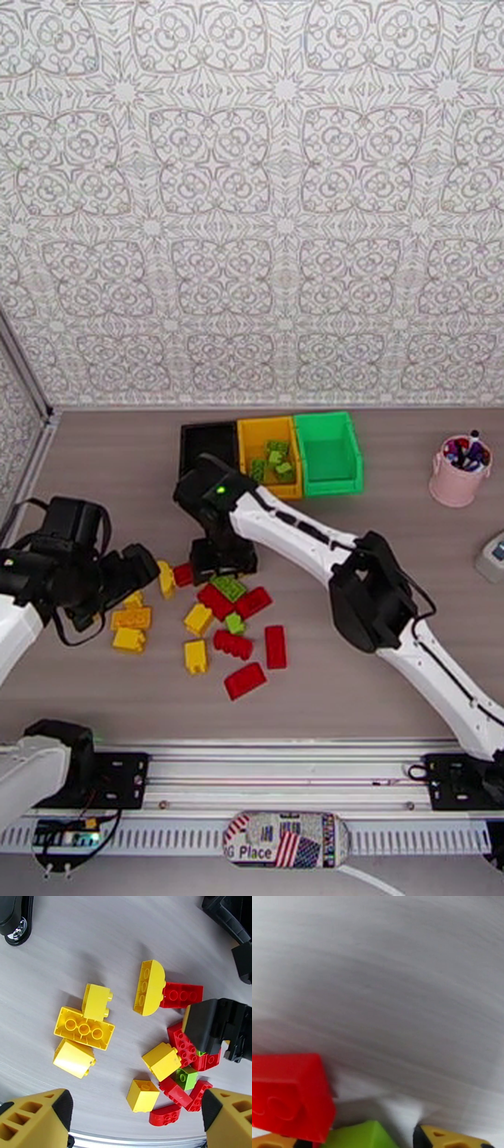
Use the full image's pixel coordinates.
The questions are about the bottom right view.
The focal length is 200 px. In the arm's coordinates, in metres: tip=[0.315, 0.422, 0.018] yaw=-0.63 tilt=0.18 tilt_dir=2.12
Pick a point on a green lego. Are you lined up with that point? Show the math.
Green lego: at (368, 1146)
Going straight down, the gripper lands at: (370, 1136)
Offset right in the image ≈ 0.001 m
Offset up in the image ≈ 0.011 m (measured parallel to the ground, though from here the point appears below the landing spot)
Image right, in the arm's axes = (cos(yaw), sin(yaw)) = (cos(-0.63), sin(-0.63)) = (0.808, -0.589)
Image up, in the arm's axes = (-sin(yaw), cos(yaw)) = (0.589, 0.808)
Move = offset right × image right + offset up × image up = 0.001 × (0.808, -0.589) + 0.011 × (0.589, 0.808) = (0.007, 0.008) m
Target = tip + move = (0.315, 0.422) + (0.007, 0.008) = (0.322, 0.430) m
Length of the move = √(0.007² + 0.008²) = 0.011 m
Lined up (within 0.02 m)? 0.011 < 0.02, so yes
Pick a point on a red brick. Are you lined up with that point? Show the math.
Red brick: at (275, 1095)
Going straight down, the gripper lands at: (370, 1136)
Offset right in the image ≈ -0.035 m
Offset up in the image ≈ 0.035 m
Image right, in the arm's axes = (cos(yaw), sin(yaw)) = (cos(-0.63), sin(-0.63)) = (0.808, -0.589)
Image up, in the arm's axes = (-sin(yaw), cos(yaw)) = (0.589, 0.808)
Move = offset right × image right + offset up × image up = -0.035 × (0.808, -0.589) + 0.035 × (0.589, 0.808) = (-0.008, 0.049) m
Target = tip + move = (0.315, 0.422) + (-0.008, 0.049) = (0.307, 0.471) m
Length of the move = √((-0.008)² + 0.049²) = 0.050 m
Lined up (within 0.02 m)? 0.050 ≥ 0.02, so no
